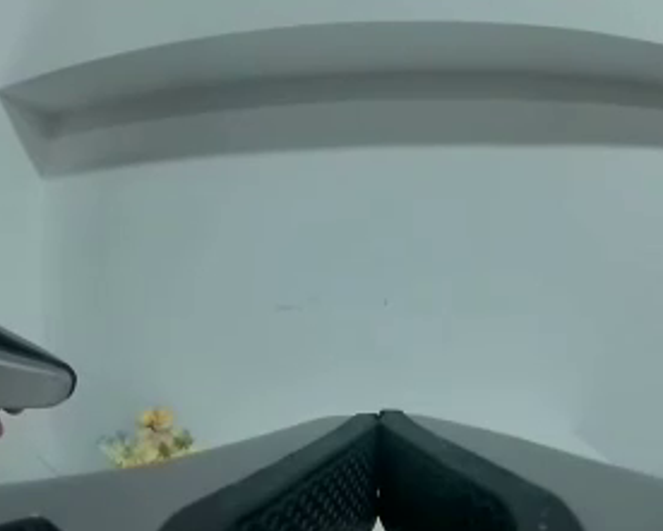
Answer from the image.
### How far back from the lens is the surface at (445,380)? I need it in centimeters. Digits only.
60.9

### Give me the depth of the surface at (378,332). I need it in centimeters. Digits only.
62.2

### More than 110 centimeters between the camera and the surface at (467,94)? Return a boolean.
false

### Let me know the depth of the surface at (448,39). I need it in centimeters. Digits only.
50.4

